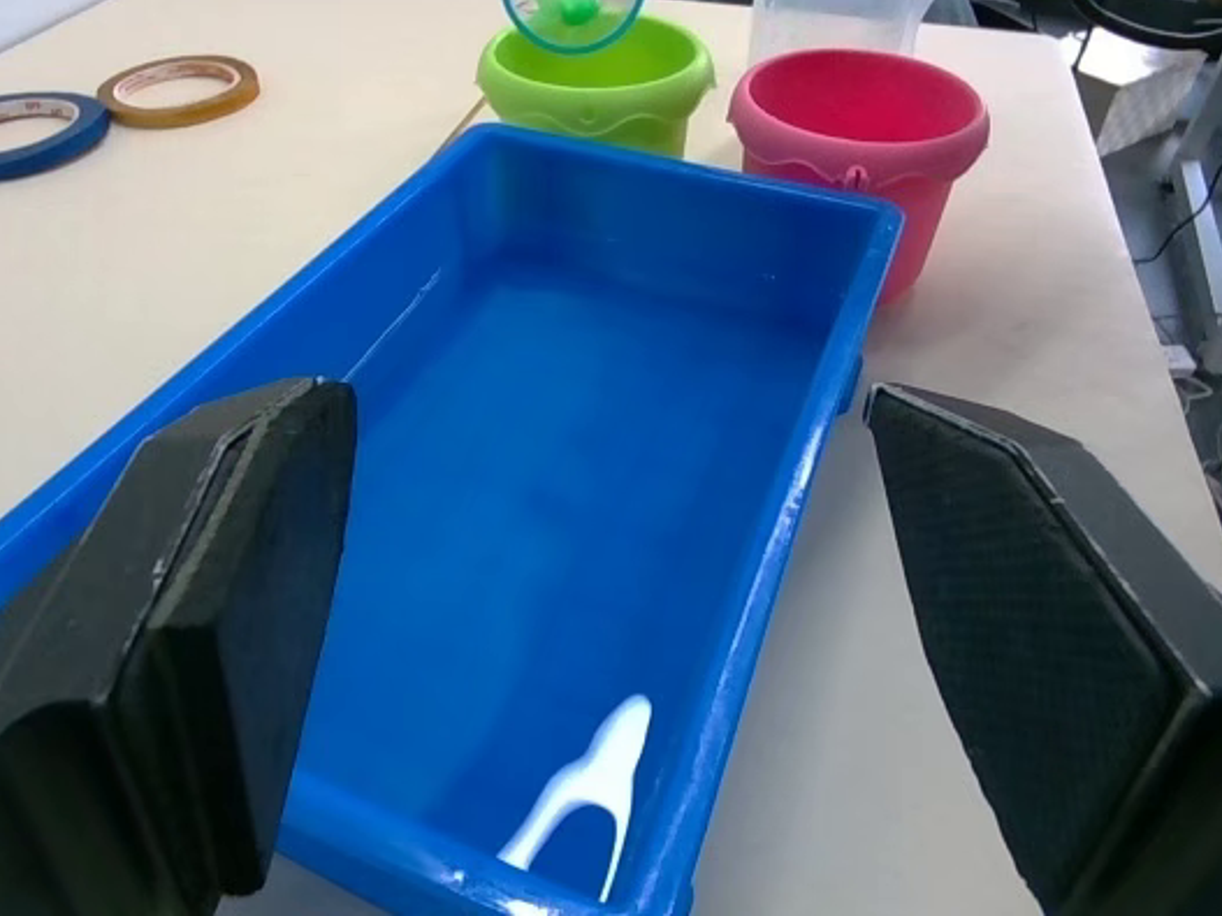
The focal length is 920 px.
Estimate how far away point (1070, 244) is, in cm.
44.6
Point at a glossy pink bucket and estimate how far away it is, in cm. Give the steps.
Location: (863, 121)
Opposite edges: (782, 56), (943, 210)
Apparent size = sqrt((943 - 782)^2 + (210 - 56)^2) = 223 px
Actual size: about 9.8 cm
Depth = focal length * actual size / apparent size = 920 * 9.8 / 223 = 40.4 cm
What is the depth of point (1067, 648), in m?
0.063
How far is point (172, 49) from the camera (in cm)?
66.0
